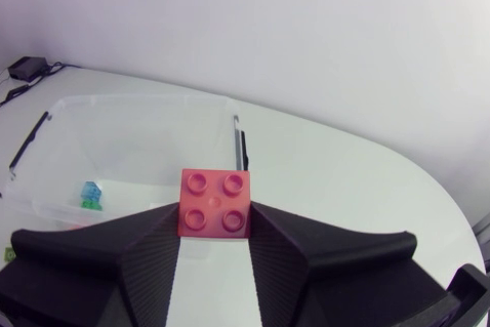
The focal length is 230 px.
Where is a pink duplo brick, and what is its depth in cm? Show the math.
Pixel: (213, 203)
Edge pixels: (213, 237), (215, 171)
Span in the image = sqrt((215 - 213)**2 + (237 - 171)**2) = 66 px
Real span ~ 2.8 cm
Depth = focal length * real span / span in the image = 230 * 2.8 / 66 = 9.8 cm
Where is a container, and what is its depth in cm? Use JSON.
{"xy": [118, 141], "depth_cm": 36.3}
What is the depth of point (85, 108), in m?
0.314
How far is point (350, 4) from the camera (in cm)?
35.1
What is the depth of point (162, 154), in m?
0.388
